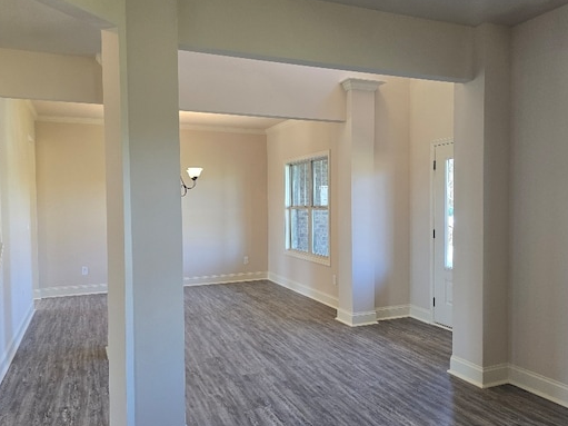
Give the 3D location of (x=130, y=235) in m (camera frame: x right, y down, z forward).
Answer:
(-0.84, 0.12, 2.51)

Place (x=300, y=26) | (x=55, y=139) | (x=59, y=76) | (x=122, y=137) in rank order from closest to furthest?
1. (x=122, y=137)
2. (x=300, y=26)
3. (x=59, y=76)
4. (x=55, y=139)

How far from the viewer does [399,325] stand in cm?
528

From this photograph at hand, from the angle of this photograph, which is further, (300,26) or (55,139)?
(55,139)

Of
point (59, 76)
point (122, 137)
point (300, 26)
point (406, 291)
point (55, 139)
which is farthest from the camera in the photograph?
point (55, 139)

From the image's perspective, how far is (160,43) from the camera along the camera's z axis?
2.58m

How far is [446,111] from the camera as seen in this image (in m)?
5.04

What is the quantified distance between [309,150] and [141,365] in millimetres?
4744

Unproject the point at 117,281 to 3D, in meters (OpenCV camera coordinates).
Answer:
(-0.91, 0.38, 2.50)

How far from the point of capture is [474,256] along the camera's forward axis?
3520 mm

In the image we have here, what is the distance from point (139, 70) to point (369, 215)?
3.51 m

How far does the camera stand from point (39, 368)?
409 cm

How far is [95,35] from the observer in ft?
12.1

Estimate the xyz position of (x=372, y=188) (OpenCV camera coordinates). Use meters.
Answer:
(1.08, -0.30, 5.43)

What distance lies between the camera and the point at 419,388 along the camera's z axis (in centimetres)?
344

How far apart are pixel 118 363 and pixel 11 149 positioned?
3158 millimetres

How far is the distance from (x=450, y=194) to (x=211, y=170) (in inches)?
172

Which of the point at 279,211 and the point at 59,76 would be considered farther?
the point at 279,211

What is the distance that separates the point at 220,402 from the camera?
332 cm

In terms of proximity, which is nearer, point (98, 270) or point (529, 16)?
point (529, 16)

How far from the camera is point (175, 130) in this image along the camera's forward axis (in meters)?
2.62

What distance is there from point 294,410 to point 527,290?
1986 mm

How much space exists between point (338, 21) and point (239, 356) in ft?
9.97
